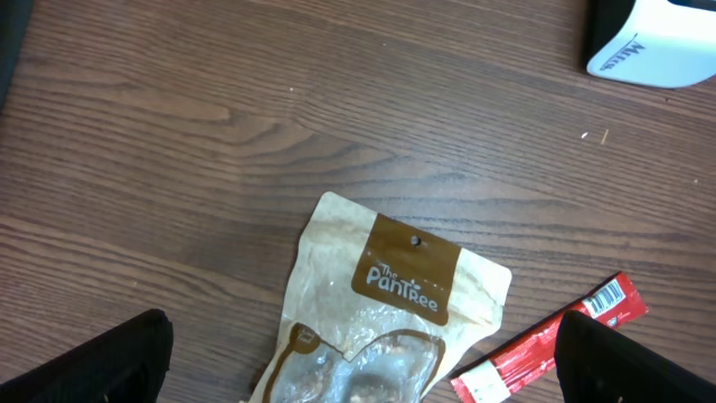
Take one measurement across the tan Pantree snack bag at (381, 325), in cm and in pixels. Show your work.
Real span ≈ 13.5 cm
Edge pixels: (286, 296), (464, 351)
Span in pixels = √((464 - 286)² + (351 - 296)²) = 186 px
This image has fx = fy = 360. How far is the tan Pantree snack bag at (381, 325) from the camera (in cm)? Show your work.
Distance = focal length · real span / span in pixels = 360 · 13.5 / 186 = 26.1 cm
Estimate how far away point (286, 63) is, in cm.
28.8
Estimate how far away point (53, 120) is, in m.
0.279
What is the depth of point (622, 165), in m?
0.290
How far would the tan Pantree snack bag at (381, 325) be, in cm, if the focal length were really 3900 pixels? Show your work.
Distance = focal length · real span / span in pixels = 3900 · 13.5 / 186 = 283.1 cm
